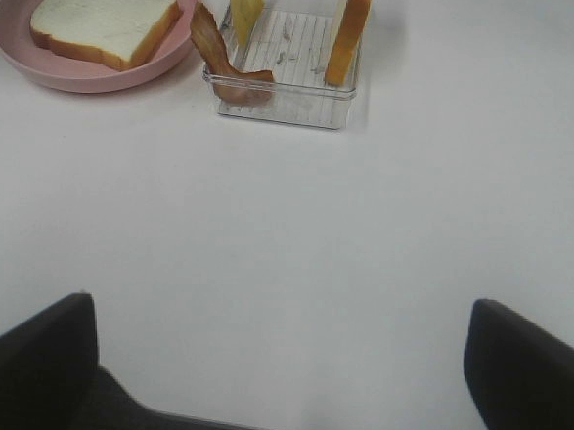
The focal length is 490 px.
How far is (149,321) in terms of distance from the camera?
0.342 meters

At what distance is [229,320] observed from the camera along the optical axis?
0.343 metres

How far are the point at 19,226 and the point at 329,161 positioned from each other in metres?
0.253

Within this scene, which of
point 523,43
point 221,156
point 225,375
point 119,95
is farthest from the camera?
point 523,43

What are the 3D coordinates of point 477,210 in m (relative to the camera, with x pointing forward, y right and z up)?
(0.399, 0.155, 0.004)

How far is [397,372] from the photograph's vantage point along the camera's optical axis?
326 millimetres

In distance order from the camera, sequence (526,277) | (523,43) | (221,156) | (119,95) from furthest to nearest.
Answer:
(523,43) > (119,95) > (221,156) > (526,277)

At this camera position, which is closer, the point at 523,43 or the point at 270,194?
the point at 270,194

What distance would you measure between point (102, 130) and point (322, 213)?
21.2 centimetres

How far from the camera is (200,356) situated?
12.96 inches

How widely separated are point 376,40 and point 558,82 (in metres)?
0.185

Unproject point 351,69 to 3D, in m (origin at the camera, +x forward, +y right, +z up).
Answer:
(0.471, 0.062, 0.141)

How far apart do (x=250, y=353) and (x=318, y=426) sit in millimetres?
62

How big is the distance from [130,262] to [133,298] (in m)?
0.029

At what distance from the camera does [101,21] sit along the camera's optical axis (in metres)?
0.479

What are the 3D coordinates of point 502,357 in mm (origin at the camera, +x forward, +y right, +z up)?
(106, 46, -30)

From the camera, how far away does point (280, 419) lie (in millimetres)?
309

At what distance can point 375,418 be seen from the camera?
31.1cm

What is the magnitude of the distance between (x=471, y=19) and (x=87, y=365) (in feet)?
1.826

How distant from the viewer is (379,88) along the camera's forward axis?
477mm

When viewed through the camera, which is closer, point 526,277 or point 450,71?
point 526,277

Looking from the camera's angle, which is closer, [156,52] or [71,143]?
[71,143]

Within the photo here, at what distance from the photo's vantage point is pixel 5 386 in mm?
82
